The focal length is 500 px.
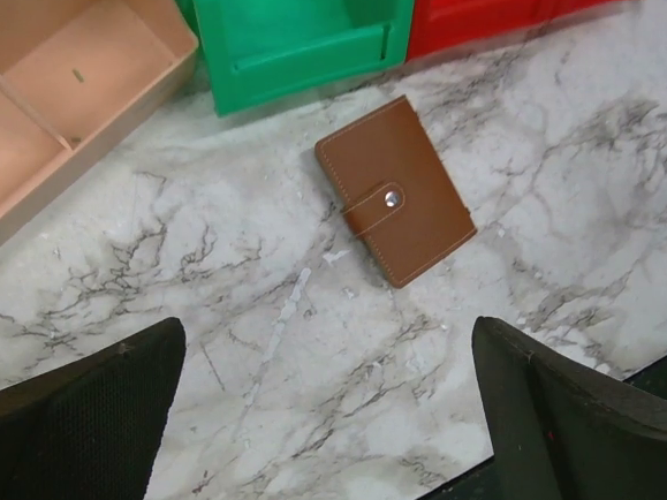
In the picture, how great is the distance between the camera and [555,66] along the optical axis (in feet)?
1.260

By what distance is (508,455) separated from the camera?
0.116 meters

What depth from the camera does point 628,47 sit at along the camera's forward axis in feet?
1.347

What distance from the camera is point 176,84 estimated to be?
278mm

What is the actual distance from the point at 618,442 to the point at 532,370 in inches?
1.28

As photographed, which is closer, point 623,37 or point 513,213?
point 513,213

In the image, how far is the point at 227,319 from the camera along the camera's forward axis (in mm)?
297

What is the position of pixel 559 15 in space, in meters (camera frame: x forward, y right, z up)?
(0.355, 0.162, 0.168)

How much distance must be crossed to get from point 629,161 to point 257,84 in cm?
31.9

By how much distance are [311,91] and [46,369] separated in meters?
0.220

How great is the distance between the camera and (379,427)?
0.327m

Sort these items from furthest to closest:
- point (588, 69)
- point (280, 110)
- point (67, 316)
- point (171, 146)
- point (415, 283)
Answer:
point (588, 69), point (415, 283), point (280, 110), point (171, 146), point (67, 316)

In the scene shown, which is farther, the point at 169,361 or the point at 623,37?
the point at 623,37

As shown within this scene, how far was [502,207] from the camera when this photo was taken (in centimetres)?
36.4

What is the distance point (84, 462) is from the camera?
9.3 centimetres

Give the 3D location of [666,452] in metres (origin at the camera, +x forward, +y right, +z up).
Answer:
(0.058, 0.041, -0.025)

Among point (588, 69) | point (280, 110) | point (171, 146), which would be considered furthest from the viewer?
point (588, 69)

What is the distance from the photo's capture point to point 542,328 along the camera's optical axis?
1.222 feet

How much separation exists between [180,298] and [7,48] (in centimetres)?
15.0

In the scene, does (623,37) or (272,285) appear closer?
(272,285)

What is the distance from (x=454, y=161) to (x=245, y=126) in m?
0.146

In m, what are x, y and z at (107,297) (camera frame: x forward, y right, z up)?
(0.277, -0.124, -0.026)

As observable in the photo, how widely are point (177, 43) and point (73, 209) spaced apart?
10.5cm
